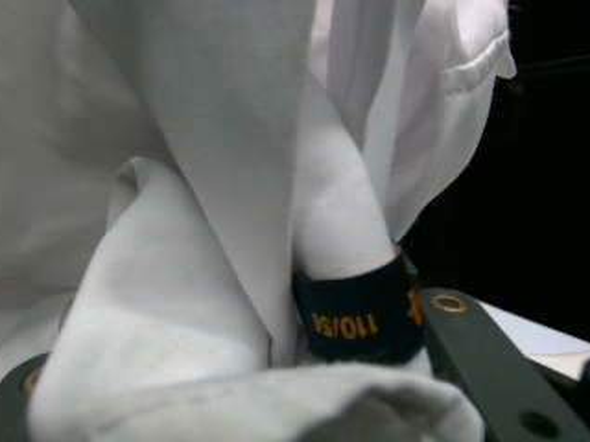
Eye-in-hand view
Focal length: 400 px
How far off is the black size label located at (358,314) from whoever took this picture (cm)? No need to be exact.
About 7 centimeters.

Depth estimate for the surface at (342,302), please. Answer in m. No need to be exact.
About 0.07 meters.

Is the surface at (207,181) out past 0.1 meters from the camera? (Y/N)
N.

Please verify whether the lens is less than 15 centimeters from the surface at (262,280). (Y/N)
Y.

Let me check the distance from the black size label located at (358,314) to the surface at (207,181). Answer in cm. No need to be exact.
About 3 centimeters.

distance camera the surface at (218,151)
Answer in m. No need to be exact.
About 0.07 meters.

